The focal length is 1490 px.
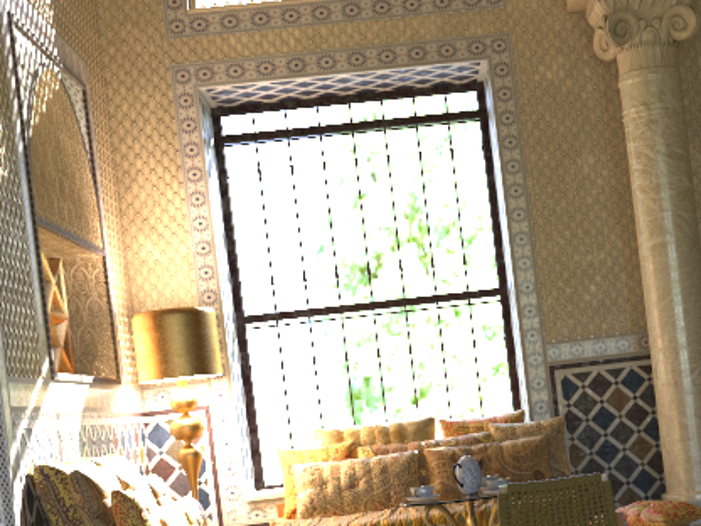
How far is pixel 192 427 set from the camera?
13.6m

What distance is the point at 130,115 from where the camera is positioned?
14848 millimetres

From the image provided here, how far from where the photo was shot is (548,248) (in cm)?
1455

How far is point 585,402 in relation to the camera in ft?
47.2

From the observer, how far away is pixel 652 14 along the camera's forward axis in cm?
1377

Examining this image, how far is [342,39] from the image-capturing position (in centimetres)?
1483

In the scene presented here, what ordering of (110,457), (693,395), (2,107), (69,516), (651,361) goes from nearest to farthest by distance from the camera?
(69,516) < (2,107) < (110,457) < (693,395) < (651,361)

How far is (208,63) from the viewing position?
14.9 metres

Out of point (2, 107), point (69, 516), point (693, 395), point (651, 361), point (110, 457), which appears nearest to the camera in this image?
point (69, 516)

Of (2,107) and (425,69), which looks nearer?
(2,107)

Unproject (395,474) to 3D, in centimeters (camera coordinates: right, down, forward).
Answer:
(40, 194, 1364)

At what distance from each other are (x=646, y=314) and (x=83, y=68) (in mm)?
5542

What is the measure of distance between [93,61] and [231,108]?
5.84ft

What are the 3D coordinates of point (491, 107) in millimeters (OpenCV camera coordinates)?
(1402, -1541, 14973)

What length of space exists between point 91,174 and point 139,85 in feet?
5.35

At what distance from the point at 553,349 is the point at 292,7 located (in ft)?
13.6

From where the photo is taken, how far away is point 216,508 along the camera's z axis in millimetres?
14441

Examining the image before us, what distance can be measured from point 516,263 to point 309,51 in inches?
112

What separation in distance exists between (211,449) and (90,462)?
3464mm

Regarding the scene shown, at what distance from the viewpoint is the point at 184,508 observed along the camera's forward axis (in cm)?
1163

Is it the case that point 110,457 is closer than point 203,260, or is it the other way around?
point 110,457

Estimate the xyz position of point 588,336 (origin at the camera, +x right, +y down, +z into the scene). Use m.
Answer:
(2.32, 0.71, 14.45)
